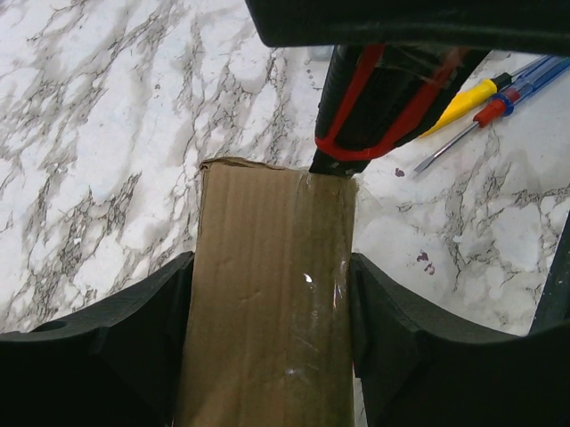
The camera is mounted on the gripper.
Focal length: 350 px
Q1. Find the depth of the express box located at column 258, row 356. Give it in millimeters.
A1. Approximately 120 mm.

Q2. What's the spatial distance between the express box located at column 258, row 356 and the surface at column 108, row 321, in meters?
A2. Approximately 0.058 m.

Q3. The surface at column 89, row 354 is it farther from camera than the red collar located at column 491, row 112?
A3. No.

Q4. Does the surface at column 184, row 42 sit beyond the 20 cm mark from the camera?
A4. Yes.

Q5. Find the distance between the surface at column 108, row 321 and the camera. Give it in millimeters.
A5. Approximately 77 mm.

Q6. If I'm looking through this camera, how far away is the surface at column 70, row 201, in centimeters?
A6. Approximately 36.1 cm.

